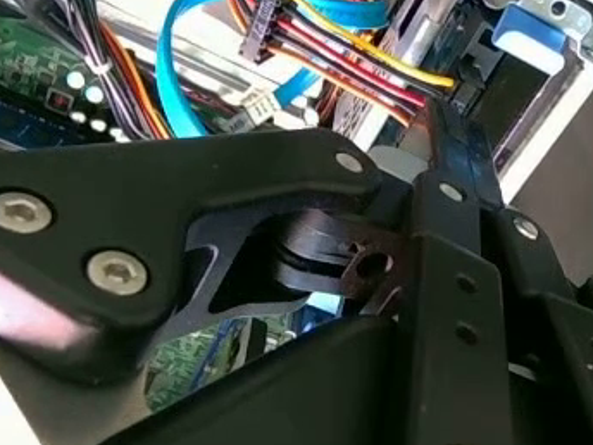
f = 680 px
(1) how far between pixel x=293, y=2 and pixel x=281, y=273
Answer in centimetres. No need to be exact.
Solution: My estimate is 7 centimetres.
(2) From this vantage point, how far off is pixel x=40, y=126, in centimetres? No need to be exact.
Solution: Roughly 32 centimetres.
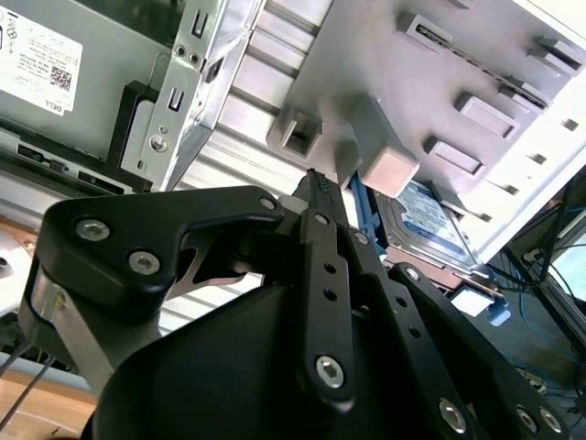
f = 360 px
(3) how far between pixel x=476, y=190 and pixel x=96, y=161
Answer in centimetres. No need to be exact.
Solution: My estimate is 36 centimetres.
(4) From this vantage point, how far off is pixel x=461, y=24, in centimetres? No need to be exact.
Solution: Roughly 30 centimetres.
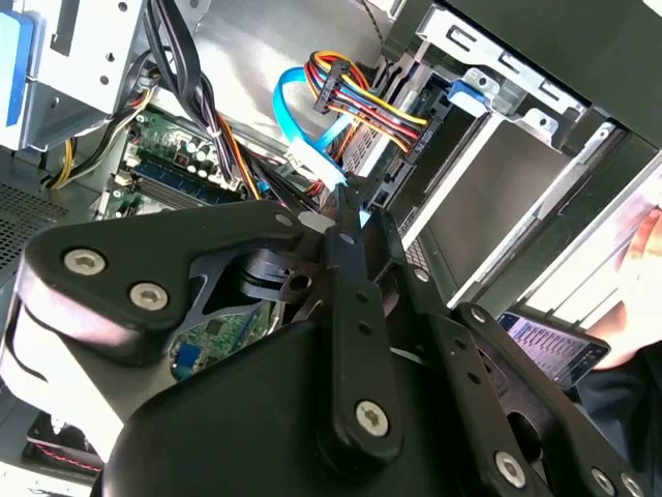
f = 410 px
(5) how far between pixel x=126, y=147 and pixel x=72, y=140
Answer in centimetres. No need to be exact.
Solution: My estimate is 4 centimetres.
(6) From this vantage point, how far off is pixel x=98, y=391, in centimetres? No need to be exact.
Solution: Roughly 6 centimetres.
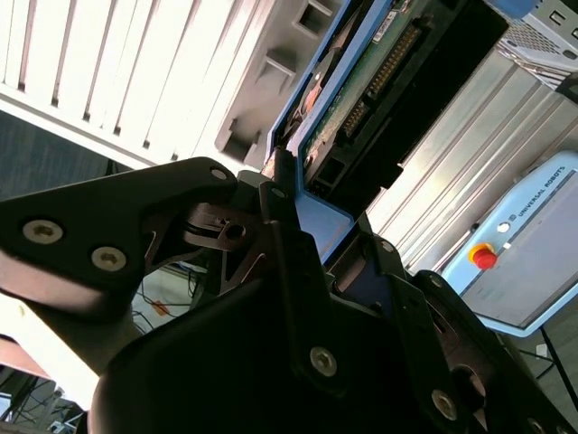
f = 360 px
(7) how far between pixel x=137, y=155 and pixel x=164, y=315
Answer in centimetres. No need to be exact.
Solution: My estimate is 131 centimetres.
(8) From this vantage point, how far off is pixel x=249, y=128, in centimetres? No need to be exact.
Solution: Roughly 45 centimetres.
